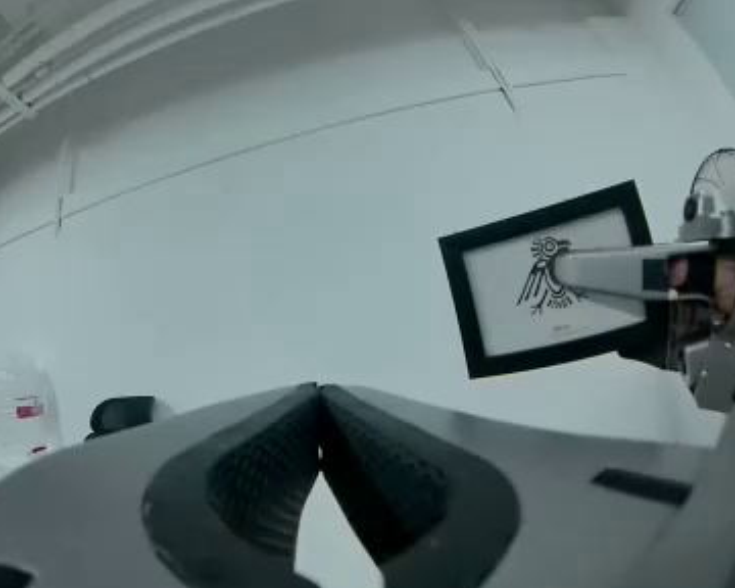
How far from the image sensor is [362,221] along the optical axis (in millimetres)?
1177

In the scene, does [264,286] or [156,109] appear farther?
[156,109]

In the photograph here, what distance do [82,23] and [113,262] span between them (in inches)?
46.26

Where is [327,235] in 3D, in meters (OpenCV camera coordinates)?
(-0.152, -0.223, 1.174)

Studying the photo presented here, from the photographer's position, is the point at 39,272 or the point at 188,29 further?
the point at 39,272

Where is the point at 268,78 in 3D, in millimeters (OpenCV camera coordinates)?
(-482, -1085, 1263)

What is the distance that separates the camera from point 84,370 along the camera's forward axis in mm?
1153

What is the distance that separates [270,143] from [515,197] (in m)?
1.08

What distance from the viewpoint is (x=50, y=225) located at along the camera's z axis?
122.8cm

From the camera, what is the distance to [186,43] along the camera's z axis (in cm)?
132.1

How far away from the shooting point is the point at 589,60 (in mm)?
1229

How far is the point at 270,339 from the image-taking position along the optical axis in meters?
1.15

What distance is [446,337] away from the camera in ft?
3.70

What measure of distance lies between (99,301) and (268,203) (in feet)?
3.23

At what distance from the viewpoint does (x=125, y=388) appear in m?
1.14

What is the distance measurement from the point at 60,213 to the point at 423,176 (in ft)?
6.60

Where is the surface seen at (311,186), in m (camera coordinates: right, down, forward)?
(-0.225, -0.437, 1.195)

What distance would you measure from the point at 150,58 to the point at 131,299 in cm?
160.7

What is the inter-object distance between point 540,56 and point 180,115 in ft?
6.40

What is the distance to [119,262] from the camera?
1.19 meters
